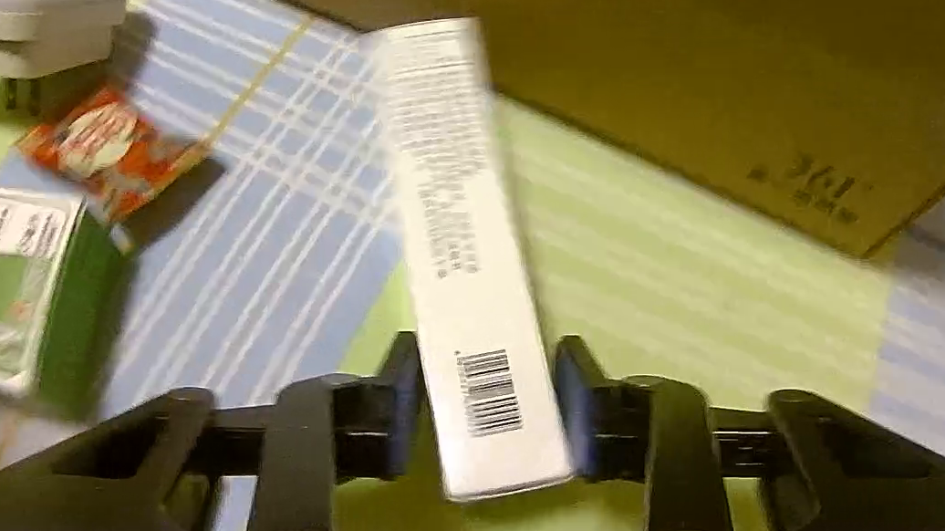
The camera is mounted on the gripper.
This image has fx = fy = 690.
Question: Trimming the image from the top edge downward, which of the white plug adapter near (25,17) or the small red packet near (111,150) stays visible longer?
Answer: the small red packet

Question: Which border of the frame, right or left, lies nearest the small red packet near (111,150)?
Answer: left

